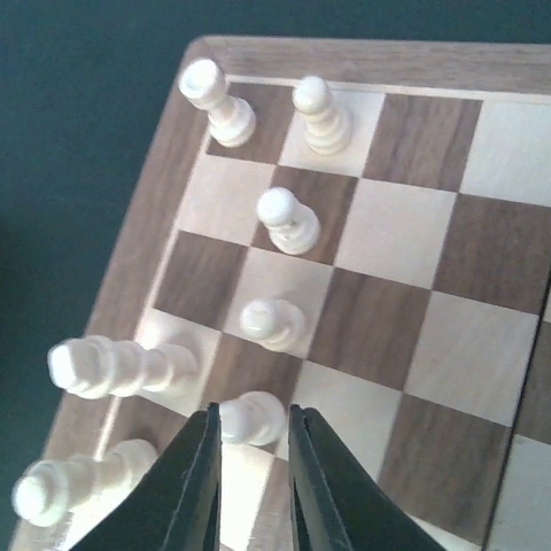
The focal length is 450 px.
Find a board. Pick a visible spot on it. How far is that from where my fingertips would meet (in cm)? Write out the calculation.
Where the fingertips would meet: pixel (255, 433), depth ≈ 9.6 cm
Board: pixel (419, 289), depth ≈ 13.1 cm
Forward = object depth − fingertip depth = 13.1 − 9.6 = 3.5 cm
Right of the fingertips ≈ 4.9 cm
Down from the fingertips ≈ -2.9 cm
Distance = √(forward² + right² + down²) = √(3.5² + 4.9² + (-2.9)²) = 6.7 cm
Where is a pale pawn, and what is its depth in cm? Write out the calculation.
Pixel: (232, 121)
Edges: (187, 67), (247, 140)
Apparent size = √((247 − 187)² + (140 − 67)²) = 94 px
Physical size ≈ 3.3 cm
Depth = focal length × physical size / apparent size = 450 × 3.3 / 94 = 15.8 cm
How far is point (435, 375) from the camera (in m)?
0.12
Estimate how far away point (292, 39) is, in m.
0.17
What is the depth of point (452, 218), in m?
0.13
